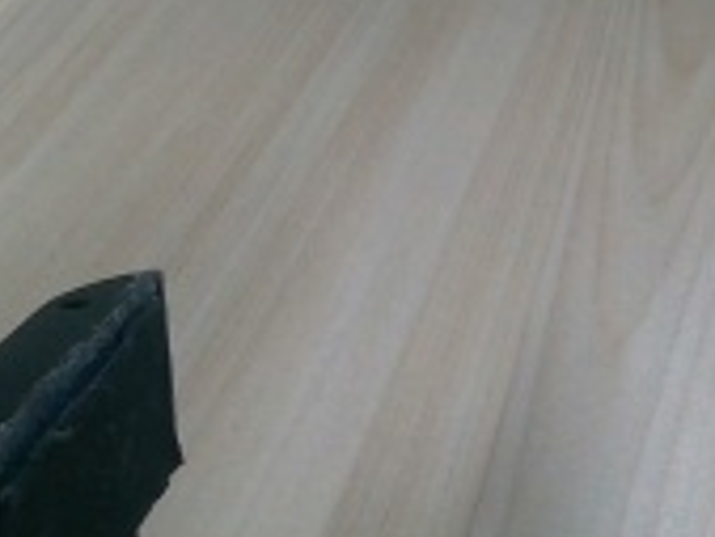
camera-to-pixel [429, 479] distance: 15.6 cm
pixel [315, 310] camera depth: 17.2 cm
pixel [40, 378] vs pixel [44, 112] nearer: pixel [40, 378]
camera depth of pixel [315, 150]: 19.2 cm
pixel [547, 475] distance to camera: 15.8 cm
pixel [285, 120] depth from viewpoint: 19.6 cm
